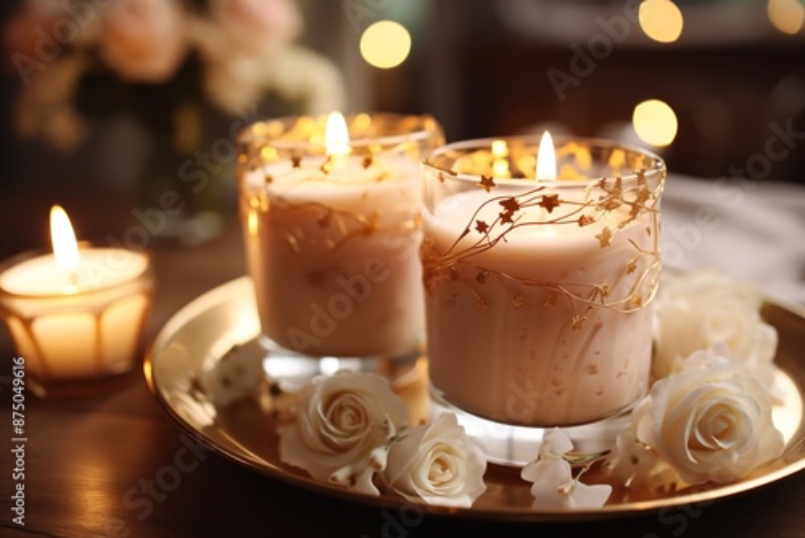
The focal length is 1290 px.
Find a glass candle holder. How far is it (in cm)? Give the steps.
Pixel: (540, 279)
Edges: (536, 140), (536, 427)
Size in the image = 427 - 140 = 287 px
Physical size ≈ 9.5 cm
Distance = focal length × physical size / size in the image = 1290 × 9.5 / 287 = 42.7 cm
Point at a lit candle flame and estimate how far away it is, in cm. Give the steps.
Pixel: (63, 242)
Edges: (55, 206), (73, 277)
Size in the image = √((73 - 55)² + (277 - 206)²) = 73 px
Physical size ≈ 2.9 cm
Distance = focal length × physical size / size in the image = 1290 × 2.9 / 73 = 51.2 cm
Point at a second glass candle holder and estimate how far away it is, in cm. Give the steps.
Pixel: (335, 239)
Edges: (335, 113), (335, 368)
Size in the image = 368 - 113 = 255 px
Physical size ≈ 9.6 cm
Distance = focal length × physical size / size in the image = 1290 × 9.6 / 255 = 48.6 cm
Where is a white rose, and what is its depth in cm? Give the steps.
Pixel: (709, 421)
Edges: (643, 401), (783, 443)
Size in the image = √((783 - 643)² + (443 - 401)²) = 146 px
Physical size ≈ 4.6 cm
Distance = focal length × physical size / size in the image = 1290 × 4.6 / 146 = 40.6 cm
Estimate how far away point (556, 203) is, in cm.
41.1
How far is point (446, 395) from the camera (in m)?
0.449
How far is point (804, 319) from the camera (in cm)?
53.0
